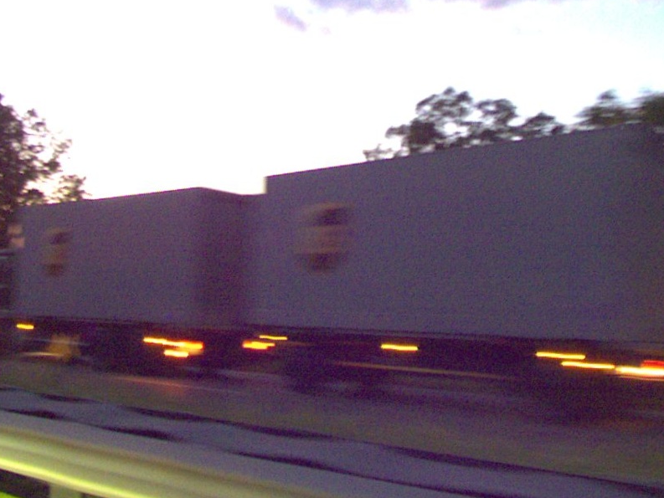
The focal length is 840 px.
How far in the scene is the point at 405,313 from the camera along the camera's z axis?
1316 cm

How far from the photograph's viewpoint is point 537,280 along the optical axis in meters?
11.6

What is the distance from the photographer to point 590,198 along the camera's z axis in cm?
1115

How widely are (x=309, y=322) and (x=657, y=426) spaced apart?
5888mm

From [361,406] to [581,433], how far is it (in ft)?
12.2

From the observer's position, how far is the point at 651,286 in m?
10.5

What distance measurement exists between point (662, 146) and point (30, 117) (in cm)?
3411

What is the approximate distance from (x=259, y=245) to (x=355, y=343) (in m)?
3.52

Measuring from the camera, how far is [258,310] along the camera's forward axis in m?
17.2

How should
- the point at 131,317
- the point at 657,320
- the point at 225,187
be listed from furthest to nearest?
the point at 131,317
the point at 225,187
the point at 657,320

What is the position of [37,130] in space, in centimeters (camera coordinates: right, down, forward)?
(-1375, -532, 3895)

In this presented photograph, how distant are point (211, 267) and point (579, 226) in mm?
7821

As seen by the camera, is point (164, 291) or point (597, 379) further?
point (164, 291)

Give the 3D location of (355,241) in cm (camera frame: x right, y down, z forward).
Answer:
(38, -11, 1400)

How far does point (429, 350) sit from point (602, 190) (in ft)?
13.0

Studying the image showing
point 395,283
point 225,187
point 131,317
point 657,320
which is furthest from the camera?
point 131,317

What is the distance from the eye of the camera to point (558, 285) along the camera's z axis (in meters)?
11.4

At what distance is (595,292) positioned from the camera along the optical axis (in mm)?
11010

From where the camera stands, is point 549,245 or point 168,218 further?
point 168,218

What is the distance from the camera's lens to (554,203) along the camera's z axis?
455 inches

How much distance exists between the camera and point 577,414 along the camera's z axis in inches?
506

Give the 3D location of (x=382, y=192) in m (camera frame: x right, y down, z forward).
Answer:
(0.82, -0.88, 13.71)

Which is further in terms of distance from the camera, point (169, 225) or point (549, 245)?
point (169, 225)
